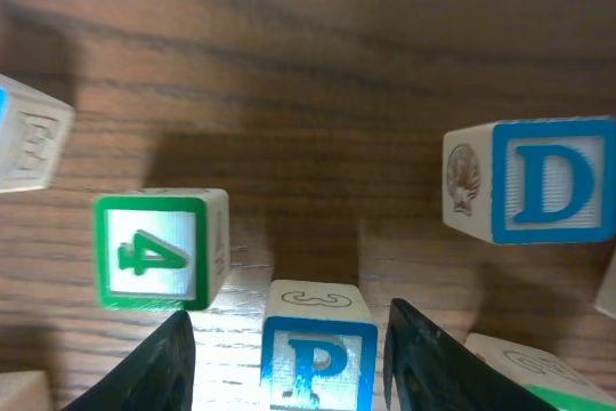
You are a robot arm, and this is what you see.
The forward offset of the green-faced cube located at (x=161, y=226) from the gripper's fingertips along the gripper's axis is 1.2 cm.
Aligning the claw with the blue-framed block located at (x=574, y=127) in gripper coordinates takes 7.0 cm right and 5.1 cm up.
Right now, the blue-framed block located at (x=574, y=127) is 8.8 cm from the gripper tips.
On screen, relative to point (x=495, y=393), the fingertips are higher.
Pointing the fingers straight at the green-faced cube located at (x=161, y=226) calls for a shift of 3.0 cm left and 2.6 cm up.
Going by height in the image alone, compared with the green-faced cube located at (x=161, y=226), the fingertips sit lower.
